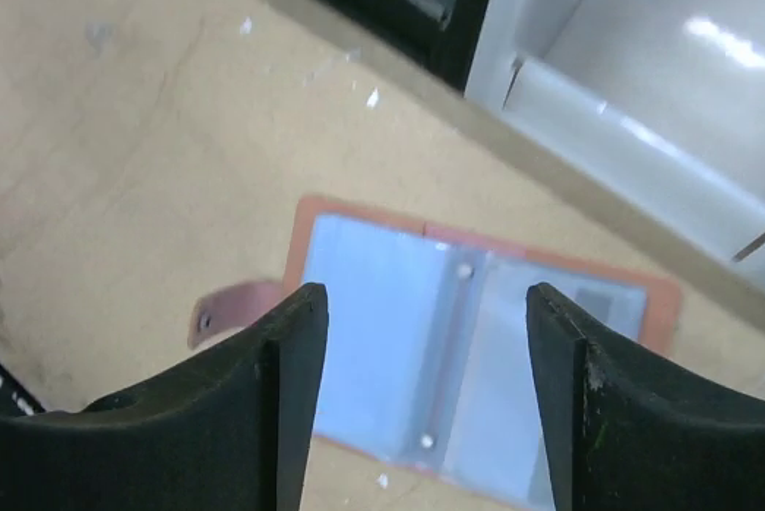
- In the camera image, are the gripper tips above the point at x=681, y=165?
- no
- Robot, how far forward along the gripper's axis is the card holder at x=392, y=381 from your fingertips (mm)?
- approx. 20 mm
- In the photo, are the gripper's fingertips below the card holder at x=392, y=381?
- no
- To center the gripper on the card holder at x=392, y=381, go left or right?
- left
